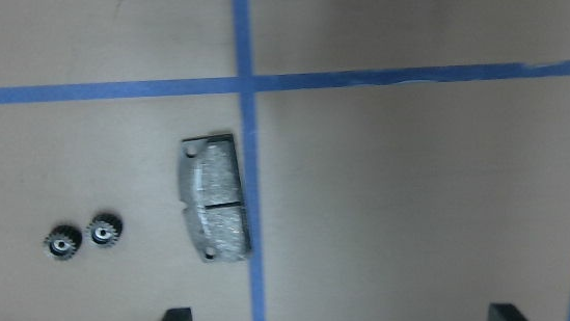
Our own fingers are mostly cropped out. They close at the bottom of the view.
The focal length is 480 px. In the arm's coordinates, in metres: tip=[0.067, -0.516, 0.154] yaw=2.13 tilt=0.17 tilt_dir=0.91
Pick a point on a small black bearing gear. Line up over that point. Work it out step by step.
Small black bearing gear: at (62, 242)
Spot straight below the gripper: (305, 164)
Gap right in the picture ≈ -0.163 m
Gap up in the picture ≈ -0.047 m
Picture right, in the arm's axes = (cos(yaw), sin(yaw)) = (cos(2.13), sin(2.13)) = (-0.531, 0.848)
Picture up, in the arm's axes = (-sin(yaw), cos(yaw)) = (-0.848, -0.531)
Move = gap right × picture right + gap up × picture up = -0.163 × (-0.531, 0.848) + (-0.047) × (-0.848, -0.531) = (0.126, -0.113) m
New position = tip + move = (0.067, -0.516) + (0.126, -0.113) = (0.193, -0.629) m
Distance to move = √(0.126² + (-0.113)²) = 0.169 m
Lined up before moving (within 0.02 m)? 0.169 ≥ 0.02, so no
